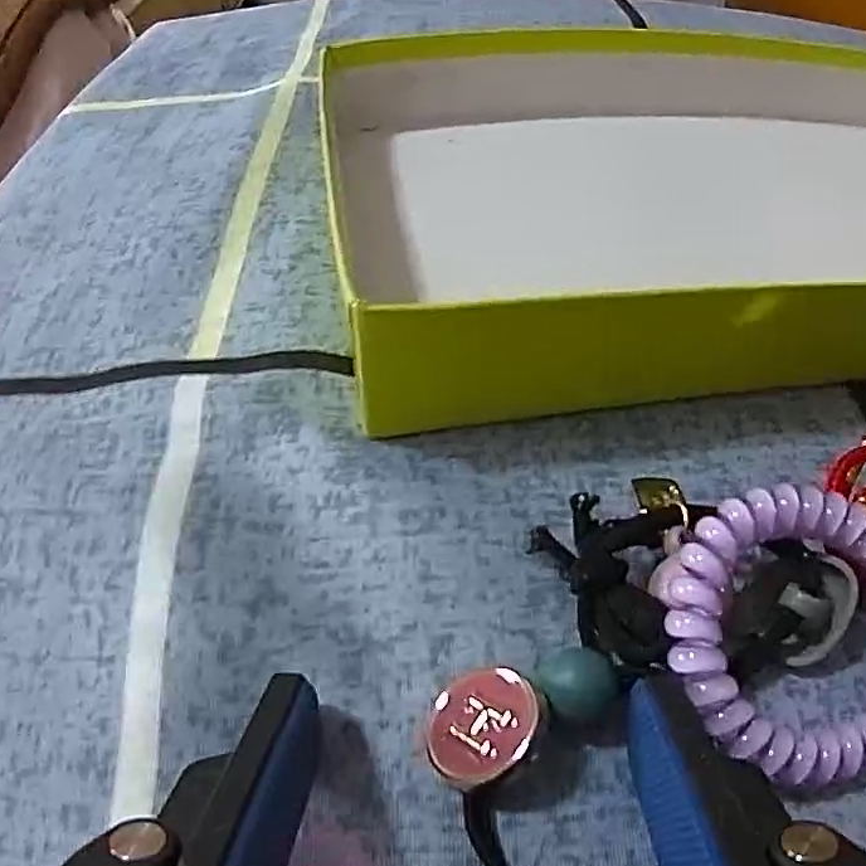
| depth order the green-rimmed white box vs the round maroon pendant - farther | the green-rimmed white box |
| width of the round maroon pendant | 20 millimetres |
